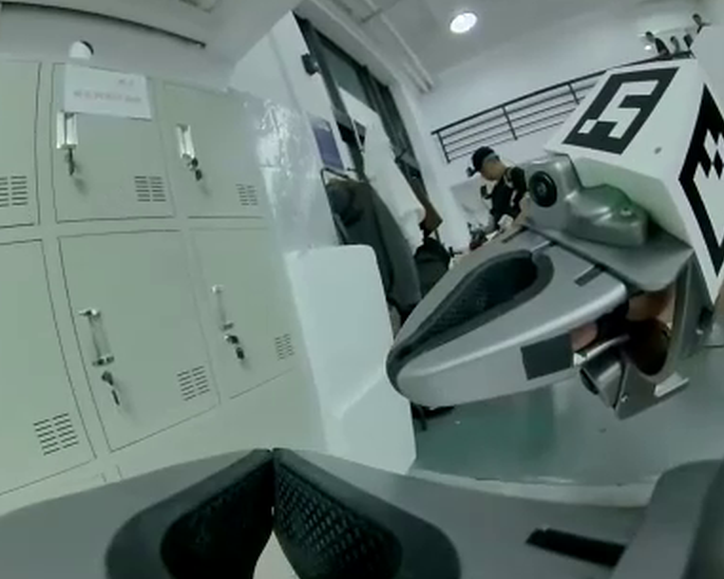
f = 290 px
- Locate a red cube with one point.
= red cube not visible
